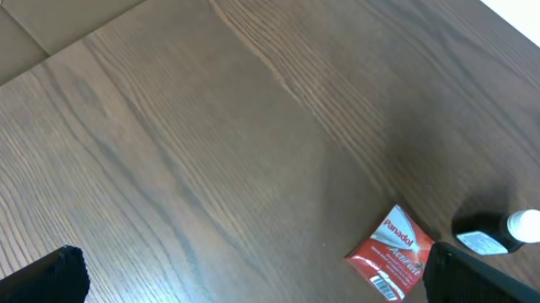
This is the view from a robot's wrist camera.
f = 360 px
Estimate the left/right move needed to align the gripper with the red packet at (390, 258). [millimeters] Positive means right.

160

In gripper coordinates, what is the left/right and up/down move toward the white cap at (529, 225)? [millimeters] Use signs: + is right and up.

270, -152

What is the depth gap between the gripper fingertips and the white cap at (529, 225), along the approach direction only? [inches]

7.7

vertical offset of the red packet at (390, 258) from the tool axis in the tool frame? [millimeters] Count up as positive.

-224

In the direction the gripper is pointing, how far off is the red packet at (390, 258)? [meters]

0.227

